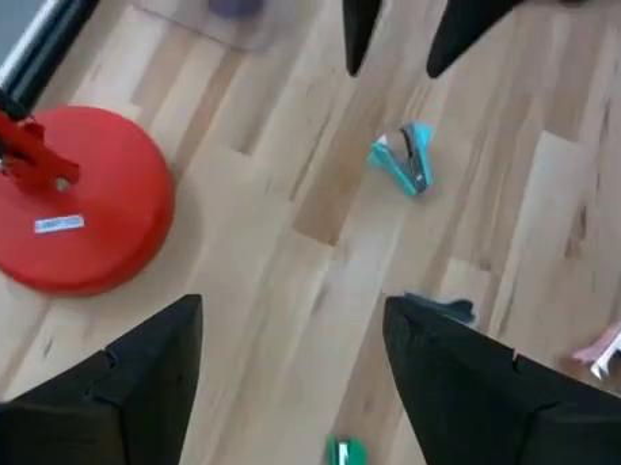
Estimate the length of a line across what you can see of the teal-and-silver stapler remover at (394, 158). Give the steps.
Actual span ≈ 4.6 cm
Opposite edges: (369, 158), (427, 160)
Span in pixels = √((427 - 369)² + (160 - 158)²) = 58 px
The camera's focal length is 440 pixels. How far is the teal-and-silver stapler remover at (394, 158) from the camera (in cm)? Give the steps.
Distance = focal length × actual span / span in pixels = 440 × 4.6 / 58 = 34.9 cm
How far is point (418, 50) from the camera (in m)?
0.399
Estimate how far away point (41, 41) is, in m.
0.365
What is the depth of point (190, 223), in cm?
34.7
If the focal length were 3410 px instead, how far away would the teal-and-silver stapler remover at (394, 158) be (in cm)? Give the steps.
Distance = focal length × actual span / span in pixels = 3410 × 4.6 / 58 = 270.4 cm
